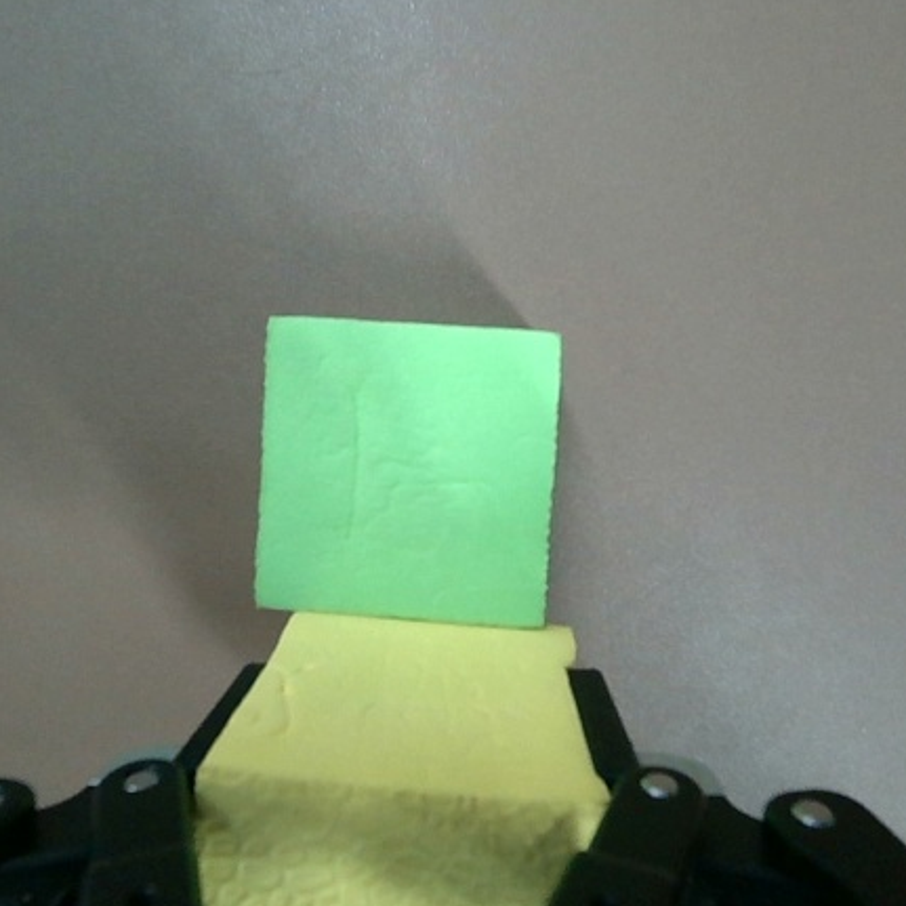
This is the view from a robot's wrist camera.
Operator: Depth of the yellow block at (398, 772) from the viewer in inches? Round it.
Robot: Approximately 5 inches.
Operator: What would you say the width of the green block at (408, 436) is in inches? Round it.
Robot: Best guess: 2 inches.
